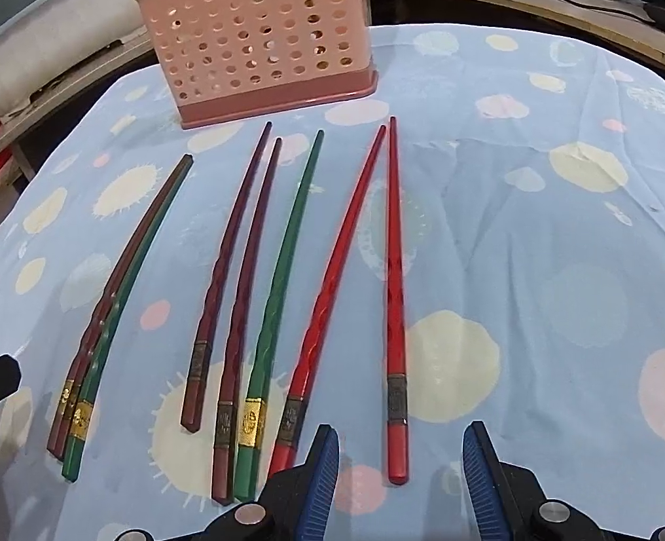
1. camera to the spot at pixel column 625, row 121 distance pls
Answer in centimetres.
24.2 cm
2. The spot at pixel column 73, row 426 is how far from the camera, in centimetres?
16.2 cm
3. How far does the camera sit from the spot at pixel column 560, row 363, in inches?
5.5 in
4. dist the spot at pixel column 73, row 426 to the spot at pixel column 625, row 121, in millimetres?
411 mm
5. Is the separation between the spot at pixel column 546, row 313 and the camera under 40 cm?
yes
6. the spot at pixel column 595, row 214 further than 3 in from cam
yes
